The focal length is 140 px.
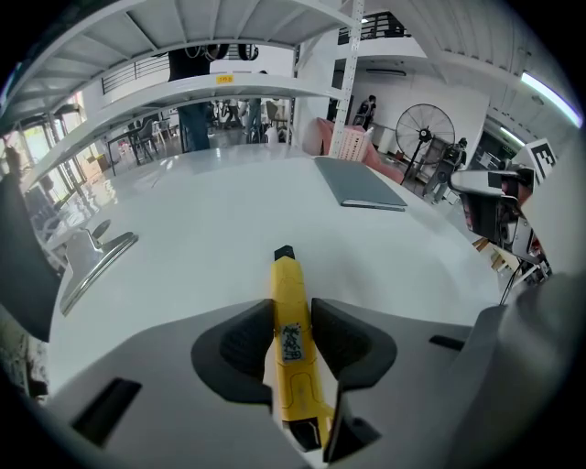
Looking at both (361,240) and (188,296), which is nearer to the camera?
(188,296)

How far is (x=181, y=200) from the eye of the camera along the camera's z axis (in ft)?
0.68

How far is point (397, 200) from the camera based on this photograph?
23.9cm

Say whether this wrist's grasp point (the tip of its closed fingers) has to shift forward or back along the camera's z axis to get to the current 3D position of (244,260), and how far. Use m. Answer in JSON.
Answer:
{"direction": "forward", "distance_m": 0.031}

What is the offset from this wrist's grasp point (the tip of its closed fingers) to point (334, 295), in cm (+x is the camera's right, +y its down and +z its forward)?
(3.1, 0.6, 1.1)

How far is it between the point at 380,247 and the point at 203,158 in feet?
3.46

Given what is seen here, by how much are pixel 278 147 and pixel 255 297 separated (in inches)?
47.89

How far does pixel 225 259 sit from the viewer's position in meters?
0.14

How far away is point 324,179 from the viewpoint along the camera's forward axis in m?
0.28

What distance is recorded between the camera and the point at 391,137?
291.3 centimetres

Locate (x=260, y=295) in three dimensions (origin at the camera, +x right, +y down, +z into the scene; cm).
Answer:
(-2.9, 5.7, 11.7)

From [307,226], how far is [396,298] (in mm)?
136

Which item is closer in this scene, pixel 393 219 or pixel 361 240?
pixel 361 240

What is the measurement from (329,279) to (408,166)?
7.795 feet

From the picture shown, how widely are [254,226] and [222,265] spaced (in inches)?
2.45

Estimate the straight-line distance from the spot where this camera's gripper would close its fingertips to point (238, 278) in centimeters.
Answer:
6.4

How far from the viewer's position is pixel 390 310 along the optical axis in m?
0.11

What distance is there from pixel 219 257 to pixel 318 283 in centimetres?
10.7

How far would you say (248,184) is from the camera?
249 millimetres

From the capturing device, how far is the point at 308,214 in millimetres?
200

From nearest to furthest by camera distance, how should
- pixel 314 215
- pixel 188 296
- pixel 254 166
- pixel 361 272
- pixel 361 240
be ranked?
pixel 188 296 → pixel 361 272 → pixel 361 240 → pixel 314 215 → pixel 254 166

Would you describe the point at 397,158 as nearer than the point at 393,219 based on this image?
No

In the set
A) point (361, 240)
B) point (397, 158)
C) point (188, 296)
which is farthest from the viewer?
point (397, 158)

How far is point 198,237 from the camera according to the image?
155 millimetres

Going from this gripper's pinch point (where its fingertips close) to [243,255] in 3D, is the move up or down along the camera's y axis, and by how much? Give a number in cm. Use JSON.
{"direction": "up", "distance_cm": 2.9}

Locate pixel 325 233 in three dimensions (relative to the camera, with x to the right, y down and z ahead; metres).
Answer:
(0.042, 0.001, 0.177)

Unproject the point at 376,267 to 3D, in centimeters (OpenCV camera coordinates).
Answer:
(9.7, 4.1, 14.5)
